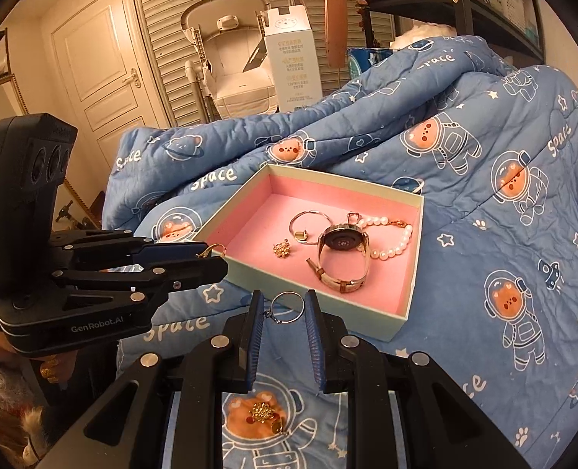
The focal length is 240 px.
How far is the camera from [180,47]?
0.92 metres

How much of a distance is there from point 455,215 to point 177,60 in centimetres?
148.9

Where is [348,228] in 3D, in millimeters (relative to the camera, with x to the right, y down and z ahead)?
(56, -6, 218)

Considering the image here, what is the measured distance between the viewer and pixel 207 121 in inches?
44.86

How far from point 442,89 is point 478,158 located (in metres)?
0.13

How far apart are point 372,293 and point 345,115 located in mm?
243

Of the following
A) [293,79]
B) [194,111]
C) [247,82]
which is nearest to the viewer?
[293,79]

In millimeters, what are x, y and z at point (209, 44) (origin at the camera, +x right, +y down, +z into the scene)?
(-420, -1021, 900)

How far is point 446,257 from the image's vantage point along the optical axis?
0.712 feet

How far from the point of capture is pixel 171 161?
301mm

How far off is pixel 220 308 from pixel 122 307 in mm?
144

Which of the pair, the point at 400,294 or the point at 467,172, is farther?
the point at 467,172

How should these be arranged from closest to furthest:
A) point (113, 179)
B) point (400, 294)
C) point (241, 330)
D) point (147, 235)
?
point (241, 330) → point (400, 294) → point (147, 235) → point (113, 179)

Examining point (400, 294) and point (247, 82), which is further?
point (247, 82)

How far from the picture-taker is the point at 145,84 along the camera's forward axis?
140.4 centimetres

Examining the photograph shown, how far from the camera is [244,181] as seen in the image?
0.33 m

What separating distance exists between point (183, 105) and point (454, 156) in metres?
1.43

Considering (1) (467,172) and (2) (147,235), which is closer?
(1) (467,172)

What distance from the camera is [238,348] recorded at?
7.7cm

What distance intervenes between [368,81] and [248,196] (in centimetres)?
32.1

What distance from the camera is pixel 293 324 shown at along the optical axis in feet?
0.64

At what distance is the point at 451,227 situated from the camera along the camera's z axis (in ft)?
0.80

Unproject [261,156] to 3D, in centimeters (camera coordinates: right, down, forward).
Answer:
(-4.0, -11.5, 32.8)
